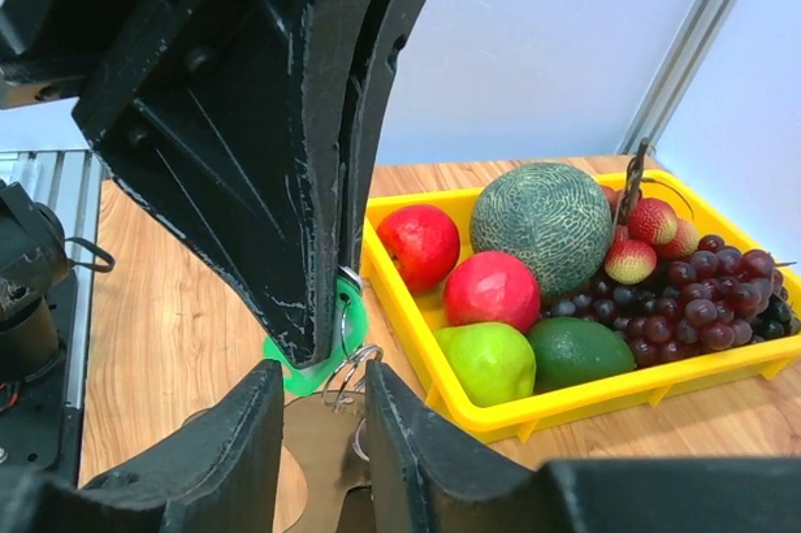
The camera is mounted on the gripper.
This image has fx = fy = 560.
- To get the melon centred in the shot as soon as possible, should the camera turn right or left?
a) right
b) left
- a
- With the photo rotated by one half turn, is the melon to the right or left of the green key tag near 302,380?
a) right
b) left
- b
- Viewing this photo on a small screen that starts at the top and scrolls down, which of the melon or the green key tag near 302,380 comes into view last?
a) the melon
b) the green key tag
- b
- Would a person facing the camera need to reach to their right to get the fruit tray near 563,406?
a) no
b) yes
- a
